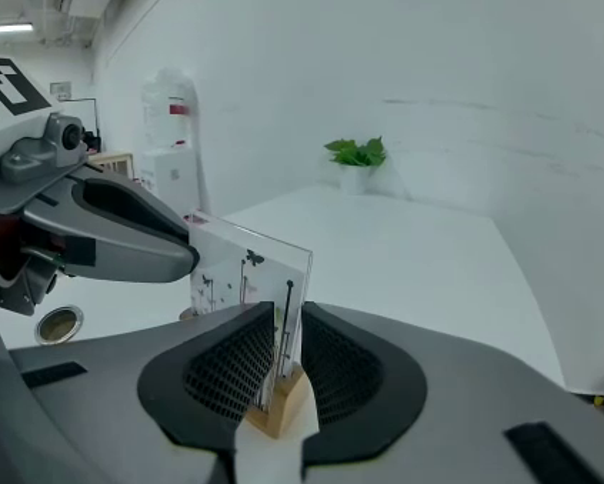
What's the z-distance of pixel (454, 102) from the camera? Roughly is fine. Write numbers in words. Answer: forty-five centimetres
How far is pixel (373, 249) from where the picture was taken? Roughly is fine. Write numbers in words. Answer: forty-one centimetres
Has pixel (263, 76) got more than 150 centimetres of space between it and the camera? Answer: no
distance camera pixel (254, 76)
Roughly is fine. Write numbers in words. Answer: seventy-four centimetres
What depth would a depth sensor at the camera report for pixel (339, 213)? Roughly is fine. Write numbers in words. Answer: fifty-five centimetres
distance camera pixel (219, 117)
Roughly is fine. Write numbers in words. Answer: ninety-four centimetres
